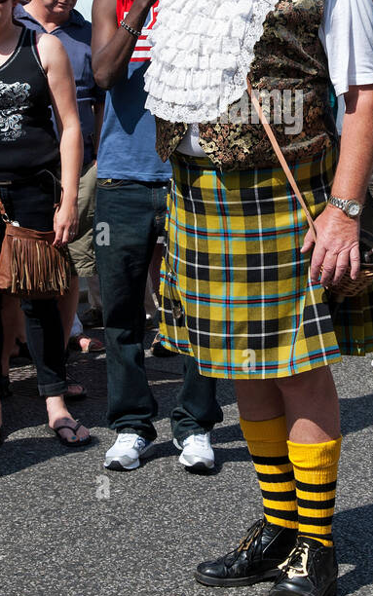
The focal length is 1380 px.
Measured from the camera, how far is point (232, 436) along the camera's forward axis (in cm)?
581

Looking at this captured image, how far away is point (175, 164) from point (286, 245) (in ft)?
1.37

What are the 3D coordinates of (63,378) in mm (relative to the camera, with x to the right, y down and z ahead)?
(-512, 332, 5870)

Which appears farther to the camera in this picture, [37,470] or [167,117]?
[37,470]

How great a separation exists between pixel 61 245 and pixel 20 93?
638mm

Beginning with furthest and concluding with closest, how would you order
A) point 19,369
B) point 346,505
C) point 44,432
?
point 19,369, point 44,432, point 346,505

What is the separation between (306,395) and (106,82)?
1.74 m

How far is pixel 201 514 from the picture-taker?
4836 mm

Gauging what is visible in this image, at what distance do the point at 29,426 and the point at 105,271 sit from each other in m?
1.00

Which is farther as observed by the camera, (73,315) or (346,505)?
(73,315)

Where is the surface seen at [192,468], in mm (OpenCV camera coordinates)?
(24, 636, 5271)

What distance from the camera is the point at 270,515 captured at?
4272 mm

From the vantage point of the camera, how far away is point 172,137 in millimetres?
3873

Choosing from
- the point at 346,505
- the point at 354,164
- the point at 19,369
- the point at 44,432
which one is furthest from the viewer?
the point at 19,369

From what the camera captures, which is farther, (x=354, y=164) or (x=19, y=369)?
(x=19, y=369)

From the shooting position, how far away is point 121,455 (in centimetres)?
532

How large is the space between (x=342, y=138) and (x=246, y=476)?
6.07 feet

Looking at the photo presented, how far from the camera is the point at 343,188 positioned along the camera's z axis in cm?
375

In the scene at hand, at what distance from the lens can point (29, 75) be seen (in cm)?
555

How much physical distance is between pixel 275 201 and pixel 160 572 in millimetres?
1256

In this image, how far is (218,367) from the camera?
3.97m

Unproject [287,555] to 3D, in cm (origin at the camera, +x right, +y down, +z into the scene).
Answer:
(31, 78, 430)

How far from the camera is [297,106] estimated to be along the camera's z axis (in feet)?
12.3
